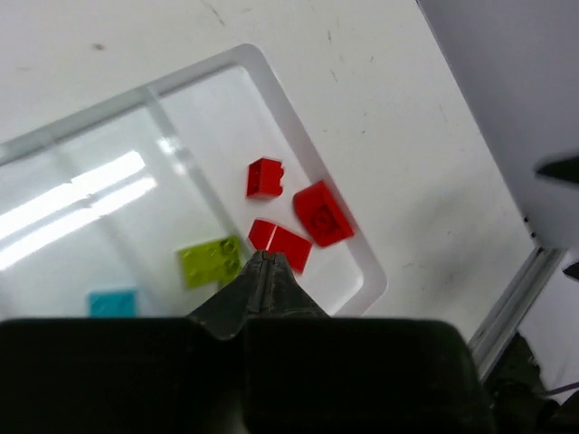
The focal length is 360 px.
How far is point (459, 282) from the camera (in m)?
0.452
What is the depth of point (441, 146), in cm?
45.8
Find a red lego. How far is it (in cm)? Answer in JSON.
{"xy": [318, 212], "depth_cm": 33.6}
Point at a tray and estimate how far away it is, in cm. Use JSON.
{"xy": [133, 180], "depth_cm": 27.9}
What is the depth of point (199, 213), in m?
0.302
